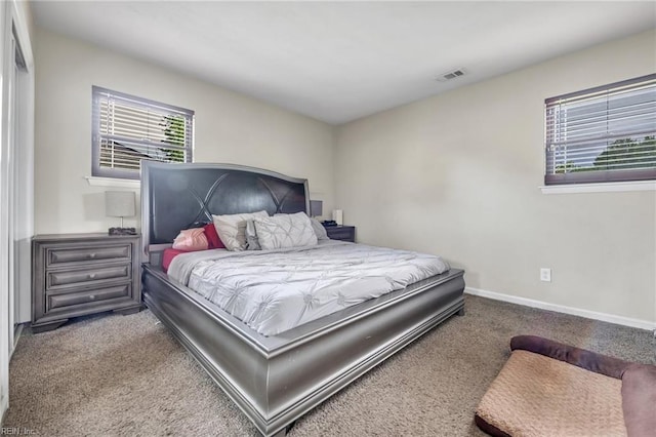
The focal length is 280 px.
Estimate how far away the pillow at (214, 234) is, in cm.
294.1
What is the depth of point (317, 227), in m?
3.876
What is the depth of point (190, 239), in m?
2.814
